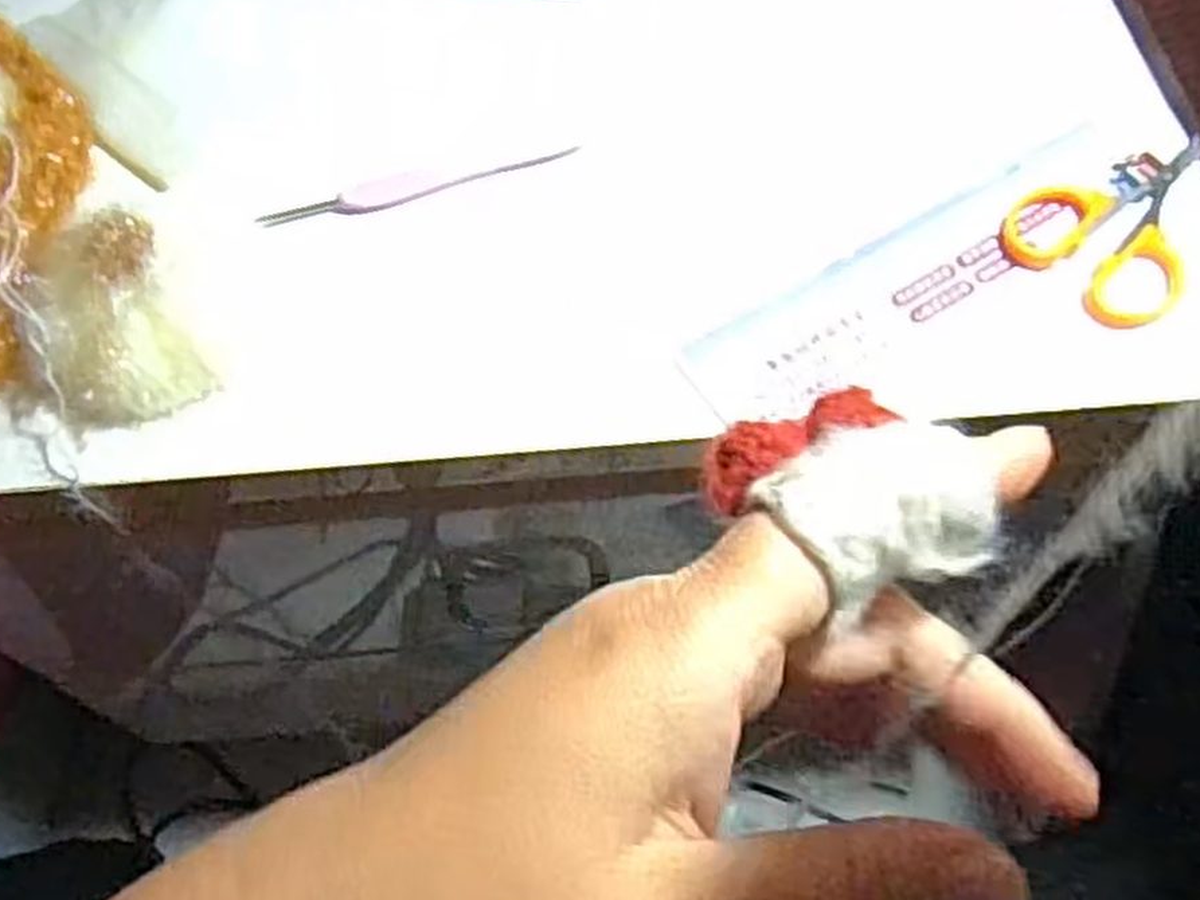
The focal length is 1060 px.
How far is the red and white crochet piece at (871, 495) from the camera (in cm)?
19.6
